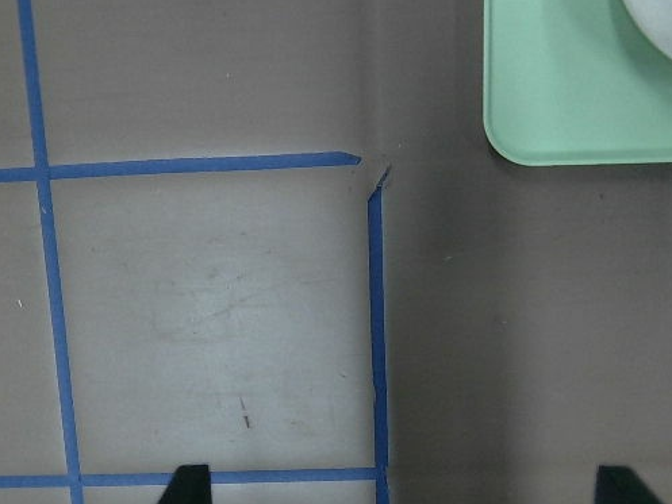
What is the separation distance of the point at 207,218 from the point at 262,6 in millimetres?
153

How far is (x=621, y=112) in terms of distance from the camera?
44.2 cm

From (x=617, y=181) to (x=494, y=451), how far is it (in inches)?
8.66

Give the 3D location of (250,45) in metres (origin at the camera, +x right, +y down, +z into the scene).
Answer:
(-0.060, -0.145, 0.450)

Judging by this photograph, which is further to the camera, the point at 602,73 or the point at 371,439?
the point at 371,439

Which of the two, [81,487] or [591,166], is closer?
[591,166]

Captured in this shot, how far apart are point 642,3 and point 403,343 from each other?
11.32 inches

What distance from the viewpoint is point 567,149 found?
17.65 inches

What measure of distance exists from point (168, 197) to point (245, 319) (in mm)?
105

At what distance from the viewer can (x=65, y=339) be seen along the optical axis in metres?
0.482

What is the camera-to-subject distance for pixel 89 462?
1.621ft

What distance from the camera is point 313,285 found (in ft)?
1.535

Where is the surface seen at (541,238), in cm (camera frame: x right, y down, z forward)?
(14.9, -1.0, 45.6)

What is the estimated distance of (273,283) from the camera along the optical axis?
1.538 feet

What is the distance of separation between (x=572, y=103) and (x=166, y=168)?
29.2 cm

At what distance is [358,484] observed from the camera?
485 millimetres

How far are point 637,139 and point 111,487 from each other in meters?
0.474

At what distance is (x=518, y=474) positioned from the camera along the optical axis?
0.478 metres

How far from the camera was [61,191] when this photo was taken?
0.468m

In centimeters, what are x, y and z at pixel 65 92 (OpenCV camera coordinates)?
(-19.3, -11.4, 45.9)

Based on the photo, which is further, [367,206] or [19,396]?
[19,396]
